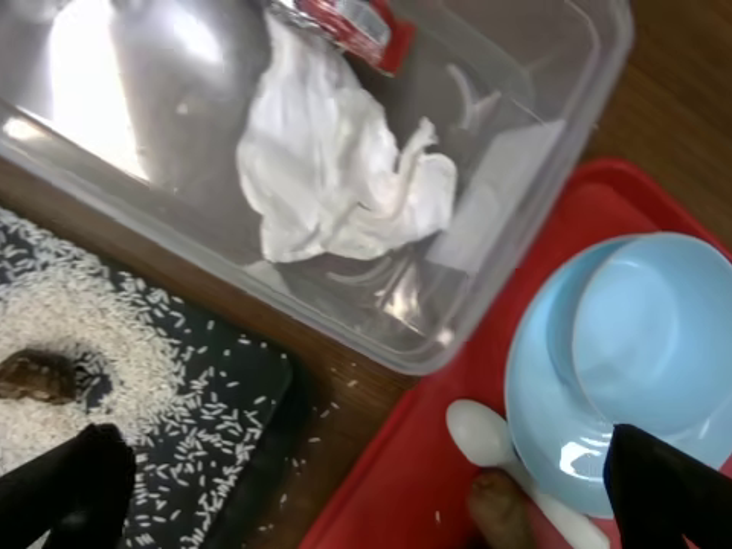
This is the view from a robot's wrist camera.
Which is more close to camera, the napkin near (337,168) or the white spoon near (482,435)?
The napkin.

Quick check: how far is the white spoon near (482,435) from the brown sausage-like stick near (500,504)?
1.6 inches.

If I drew a straight line from the napkin near (337,168) to the black tray near (232,398), how long would it be?
5.7 inches.

Report the depth value at the brown sausage-like stick near (500,504).
11.6 inches.

checking depth order, the black tray near (232,398) or pixel (645,450) nearer the camera?
Pixel (645,450).

Let me know the depth of pixel (601,255).
11.7 inches.

